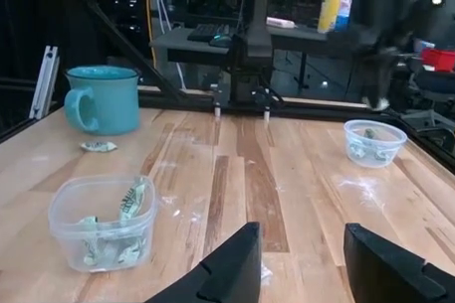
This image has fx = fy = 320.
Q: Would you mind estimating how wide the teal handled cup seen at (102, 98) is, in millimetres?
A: 111 millimetres.
